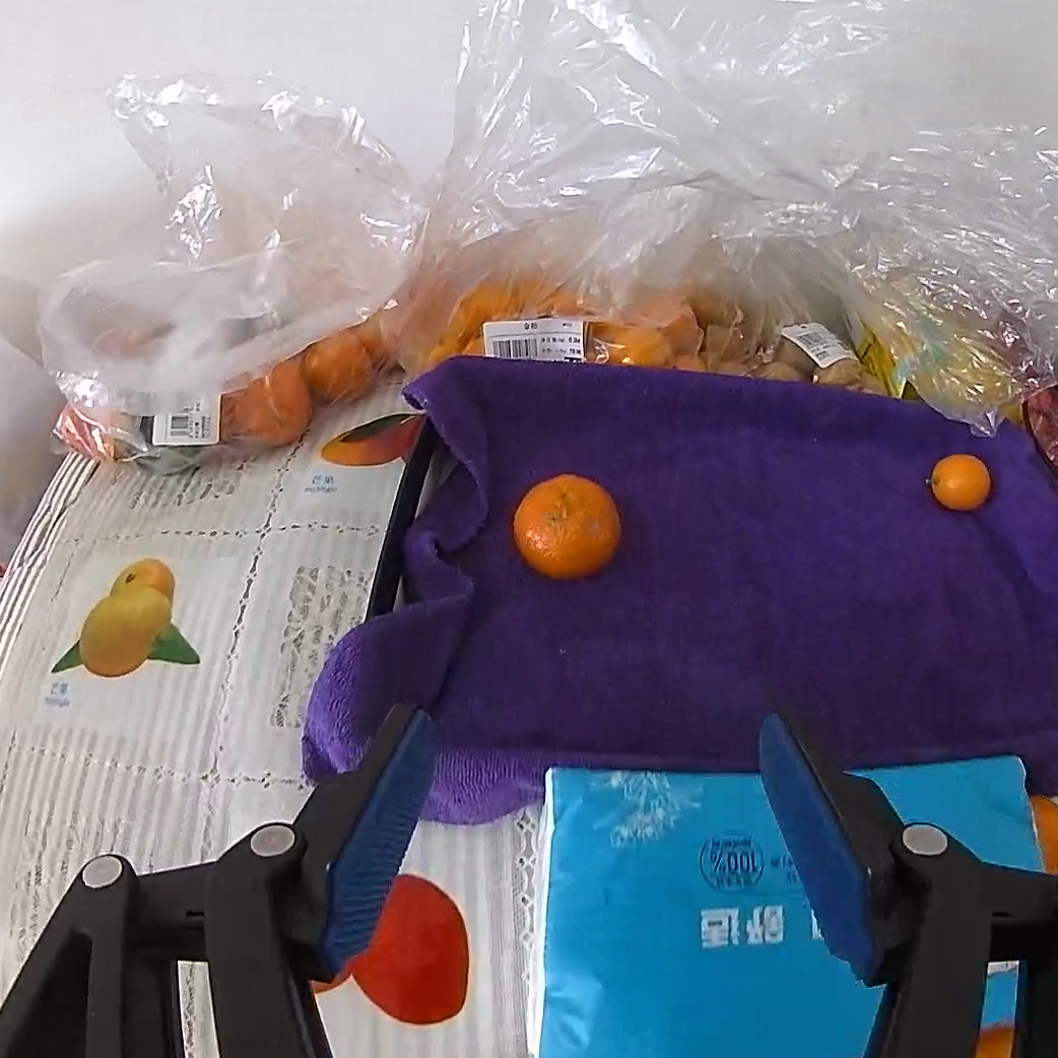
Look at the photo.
> Dragging the small orange at x=962, y=482 to the left in the image: away from the centre or toward the centre?
toward the centre
> To close the gap between the blue tissue pack and the small orange at x=962, y=482 by moving only the small orange at x=962, y=482, which way should the arm slide it in the image, left or right?
left
> Which way would a fan aimed from the large orange at x=566, y=525 at the blue tissue pack push the air, right or left as seen by the camera?
right
> Suppose the wrist-camera picture is spun 180 degrees. Of the blue tissue pack or the small orange at x=962, y=482, which ends up closer to the image's top?
the blue tissue pack
> Which would a tape measure from the camera show a bigger reading for, the blue tissue pack or the small orange at x=962, y=482?
the small orange
> If x were measured rightward from the left edge, which of the purple towel at x=762, y=584 and the image centre would have the higher x, the centre or the object?
the object
